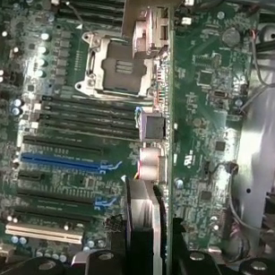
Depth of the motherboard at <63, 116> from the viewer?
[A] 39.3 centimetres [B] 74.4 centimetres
A
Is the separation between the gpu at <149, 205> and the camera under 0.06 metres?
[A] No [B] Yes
A
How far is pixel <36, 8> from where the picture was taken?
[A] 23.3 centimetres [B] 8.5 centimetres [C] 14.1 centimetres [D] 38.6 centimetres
D
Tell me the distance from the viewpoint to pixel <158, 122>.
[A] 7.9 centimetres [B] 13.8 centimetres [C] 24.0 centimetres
B
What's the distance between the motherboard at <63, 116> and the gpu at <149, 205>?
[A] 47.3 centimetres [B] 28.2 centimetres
B
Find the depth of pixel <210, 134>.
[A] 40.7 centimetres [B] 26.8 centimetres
A
